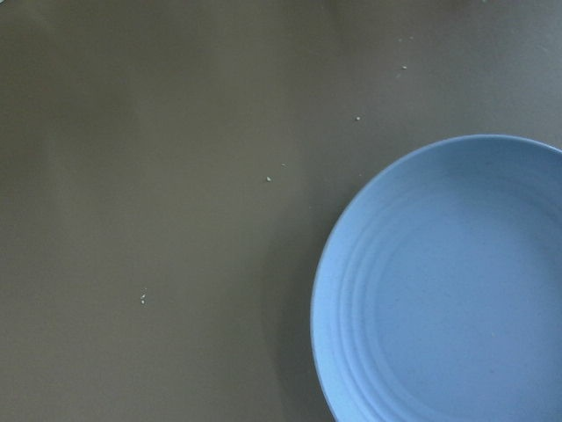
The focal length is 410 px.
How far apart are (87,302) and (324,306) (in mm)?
151

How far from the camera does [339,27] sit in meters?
0.28

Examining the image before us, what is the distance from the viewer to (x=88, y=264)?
10.32 inches

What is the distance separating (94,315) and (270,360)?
4.58 inches

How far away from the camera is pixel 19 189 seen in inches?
10.34

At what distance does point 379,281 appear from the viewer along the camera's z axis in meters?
0.27

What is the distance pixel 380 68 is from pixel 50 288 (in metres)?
0.26

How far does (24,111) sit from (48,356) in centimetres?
15.9

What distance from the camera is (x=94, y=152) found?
267mm

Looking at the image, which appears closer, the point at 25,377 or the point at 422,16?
the point at 25,377

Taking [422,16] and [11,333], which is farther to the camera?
[422,16]

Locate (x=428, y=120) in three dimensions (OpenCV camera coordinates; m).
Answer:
(0.101, -0.064, 0.280)

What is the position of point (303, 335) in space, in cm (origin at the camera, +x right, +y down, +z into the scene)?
(1.4, 8.0, 26.8)

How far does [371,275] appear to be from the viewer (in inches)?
10.44

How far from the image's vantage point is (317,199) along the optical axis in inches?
10.76

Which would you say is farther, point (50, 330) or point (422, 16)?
point (422, 16)

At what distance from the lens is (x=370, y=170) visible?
0.28 m

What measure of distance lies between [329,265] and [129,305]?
0.13 meters

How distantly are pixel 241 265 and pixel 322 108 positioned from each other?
118 mm

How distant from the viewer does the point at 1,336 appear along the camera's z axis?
256mm

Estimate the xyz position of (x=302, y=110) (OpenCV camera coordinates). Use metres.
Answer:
(0.014, -0.069, 0.276)
